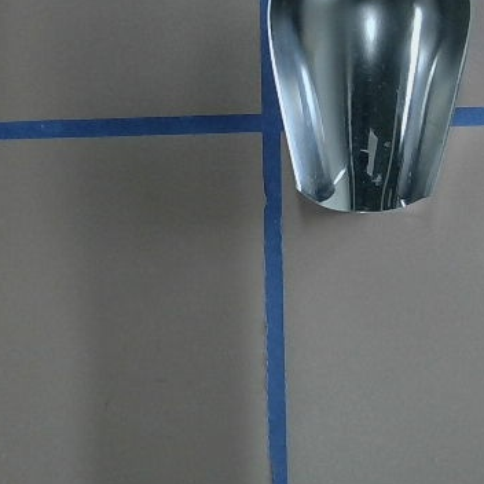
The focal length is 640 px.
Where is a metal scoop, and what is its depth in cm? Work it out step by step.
Pixel: (369, 92)
Edge pixels: (267, 22), (469, 22)
Size in pixels = 469 - 267 = 202 px
True size ≈ 9.7 cm
Distance from the camera = focal length * true size / size in pixels = 640 * 9.7 / 202 = 30.7 cm
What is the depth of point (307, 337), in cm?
34.3
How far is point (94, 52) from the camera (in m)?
0.351
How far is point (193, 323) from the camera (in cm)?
34.7
